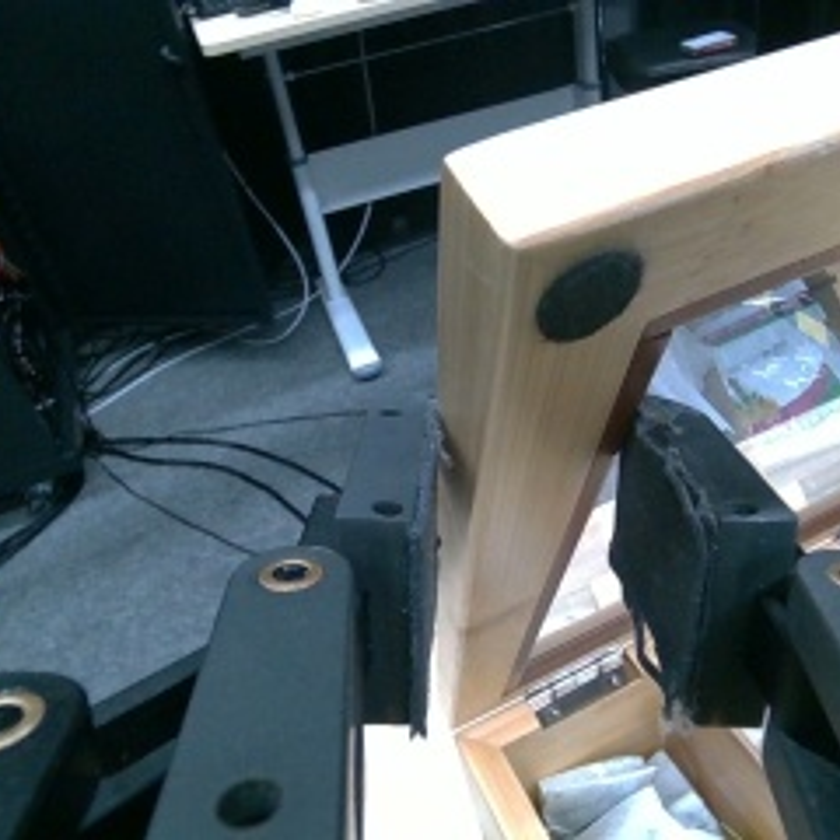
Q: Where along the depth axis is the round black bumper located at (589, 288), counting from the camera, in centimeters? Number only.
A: 7.7
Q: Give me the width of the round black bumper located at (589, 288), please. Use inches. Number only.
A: 0.5
